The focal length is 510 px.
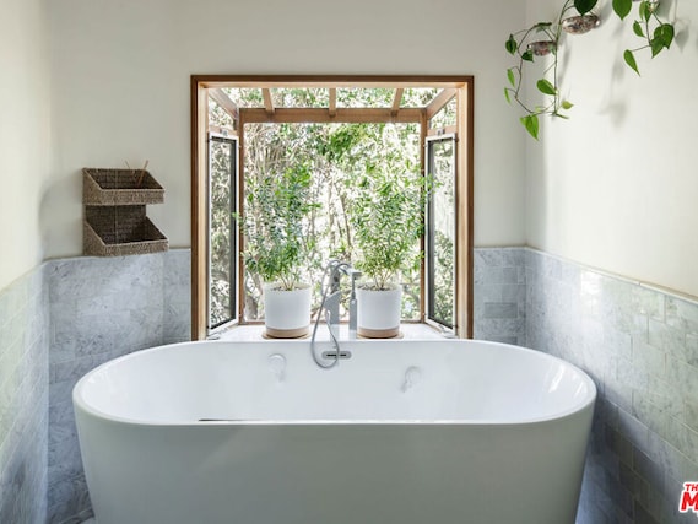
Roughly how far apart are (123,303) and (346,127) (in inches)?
84.2

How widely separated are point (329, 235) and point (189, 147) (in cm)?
174

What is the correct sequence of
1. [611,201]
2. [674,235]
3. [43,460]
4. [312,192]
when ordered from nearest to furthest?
1. [674,235]
2. [611,201]
3. [43,460]
4. [312,192]

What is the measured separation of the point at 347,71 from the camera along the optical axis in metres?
2.69

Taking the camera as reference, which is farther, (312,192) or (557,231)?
(312,192)

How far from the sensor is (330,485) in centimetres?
161

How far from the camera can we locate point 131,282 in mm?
2579

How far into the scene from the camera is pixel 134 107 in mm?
2585

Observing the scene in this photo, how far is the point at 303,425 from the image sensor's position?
1.59 metres

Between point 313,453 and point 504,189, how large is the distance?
1830mm

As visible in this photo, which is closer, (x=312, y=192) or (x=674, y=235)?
(x=674, y=235)

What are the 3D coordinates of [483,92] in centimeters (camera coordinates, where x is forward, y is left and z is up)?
(275, -73, 91)

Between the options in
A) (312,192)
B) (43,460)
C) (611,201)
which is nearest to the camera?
(611,201)

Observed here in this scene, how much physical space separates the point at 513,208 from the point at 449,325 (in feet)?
2.51

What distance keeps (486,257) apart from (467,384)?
2.32ft

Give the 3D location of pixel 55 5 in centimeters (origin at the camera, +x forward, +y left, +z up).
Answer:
(243, 140, 123)

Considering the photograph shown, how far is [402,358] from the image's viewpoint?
102 inches

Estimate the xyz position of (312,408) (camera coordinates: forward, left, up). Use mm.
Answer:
(2591, 188, -743)

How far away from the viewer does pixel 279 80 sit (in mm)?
2674

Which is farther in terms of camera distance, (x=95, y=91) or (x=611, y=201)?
(x=95, y=91)

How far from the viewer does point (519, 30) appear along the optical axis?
274 cm

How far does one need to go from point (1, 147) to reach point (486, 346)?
2.16 metres

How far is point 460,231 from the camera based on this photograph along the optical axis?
9.44ft
